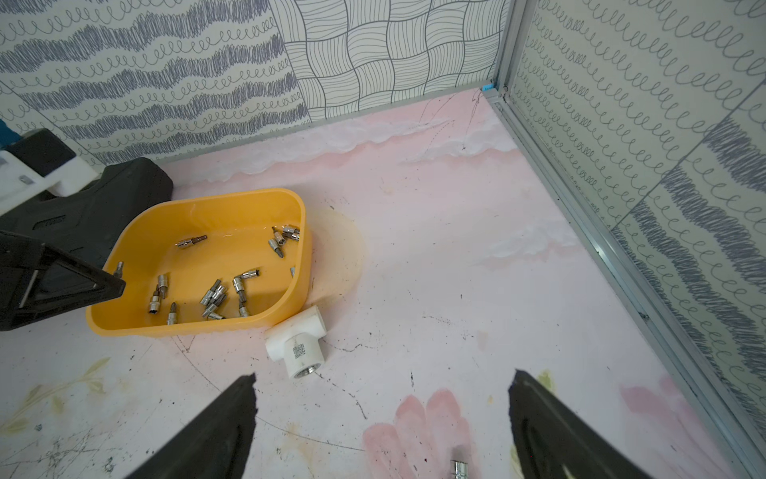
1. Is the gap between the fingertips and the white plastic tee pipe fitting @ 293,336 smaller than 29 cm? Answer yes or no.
yes
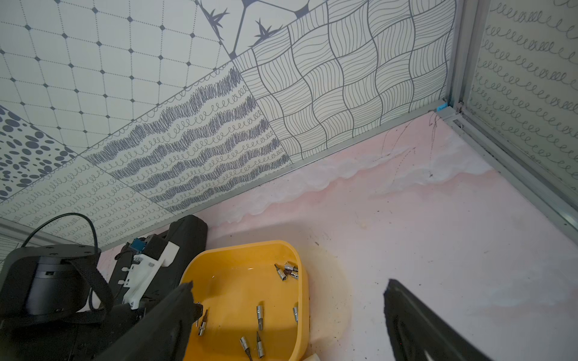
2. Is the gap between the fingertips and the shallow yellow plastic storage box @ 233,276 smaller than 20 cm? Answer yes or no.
no
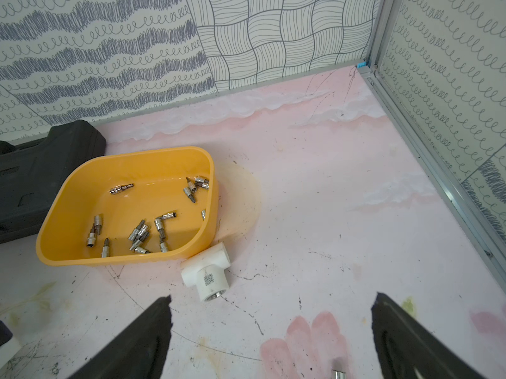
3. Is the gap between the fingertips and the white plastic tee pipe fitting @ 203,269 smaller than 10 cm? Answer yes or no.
no
